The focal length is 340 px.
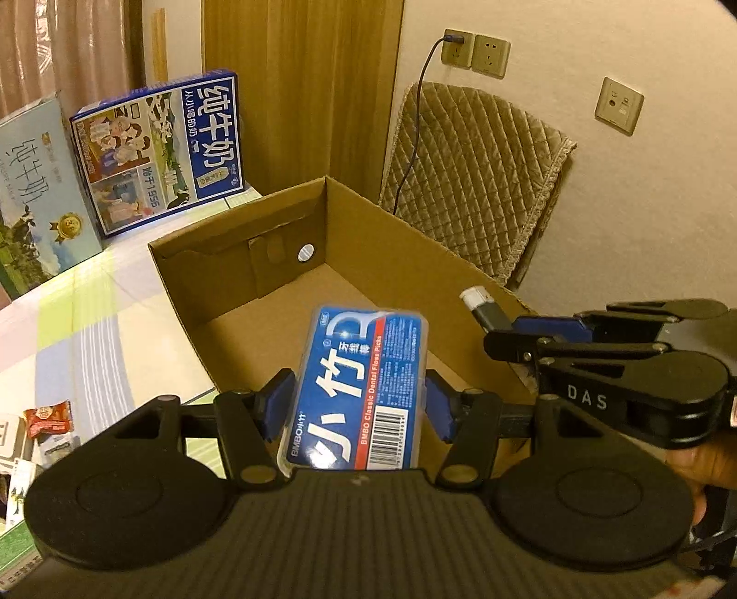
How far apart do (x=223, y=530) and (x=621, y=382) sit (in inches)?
4.91

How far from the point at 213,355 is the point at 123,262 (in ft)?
0.836

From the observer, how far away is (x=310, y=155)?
30.56 inches

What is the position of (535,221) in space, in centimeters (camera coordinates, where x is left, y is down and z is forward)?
(-34.7, -14.0, 61.0)

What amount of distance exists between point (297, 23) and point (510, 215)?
0.590 meters

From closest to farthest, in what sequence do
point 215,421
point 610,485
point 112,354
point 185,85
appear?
point 610,485 → point 215,421 → point 112,354 → point 185,85

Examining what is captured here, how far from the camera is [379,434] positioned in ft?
0.400

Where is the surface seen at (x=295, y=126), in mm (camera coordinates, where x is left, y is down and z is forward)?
(145, -368, 697)

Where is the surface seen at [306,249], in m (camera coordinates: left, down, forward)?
(0.067, -0.052, 0.424)

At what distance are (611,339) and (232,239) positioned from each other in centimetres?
33.8

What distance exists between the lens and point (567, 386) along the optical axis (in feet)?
0.384

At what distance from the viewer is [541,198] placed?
580mm

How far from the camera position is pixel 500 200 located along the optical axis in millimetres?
653

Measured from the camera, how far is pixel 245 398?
3.91 inches

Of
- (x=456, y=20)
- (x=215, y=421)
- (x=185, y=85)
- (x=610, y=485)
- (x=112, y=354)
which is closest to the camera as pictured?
(x=610, y=485)

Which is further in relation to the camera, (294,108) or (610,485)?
(294,108)

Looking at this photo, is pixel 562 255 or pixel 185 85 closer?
pixel 185 85

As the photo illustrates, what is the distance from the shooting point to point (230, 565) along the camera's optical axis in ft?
0.118

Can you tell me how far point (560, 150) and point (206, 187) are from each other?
25.36 inches

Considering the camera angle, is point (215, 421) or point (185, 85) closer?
point (215, 421)

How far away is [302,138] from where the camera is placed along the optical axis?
72.8 cm

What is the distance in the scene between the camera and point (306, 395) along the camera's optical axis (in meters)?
0.131

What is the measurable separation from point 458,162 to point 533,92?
23.7 cm
